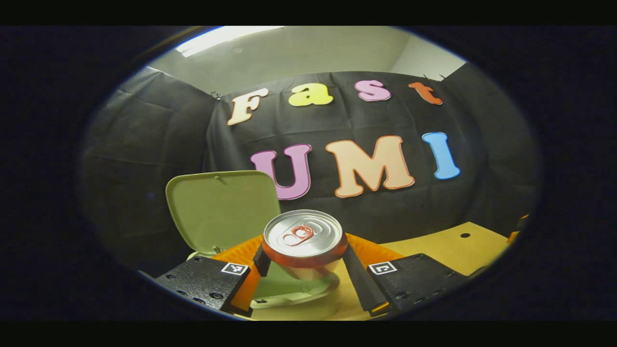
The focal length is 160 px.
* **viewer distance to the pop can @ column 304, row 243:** 10.5 centimetres
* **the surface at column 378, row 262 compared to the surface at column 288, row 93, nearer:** the surface at column 378, row 262
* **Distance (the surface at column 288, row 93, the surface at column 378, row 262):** 98.1 centimetres
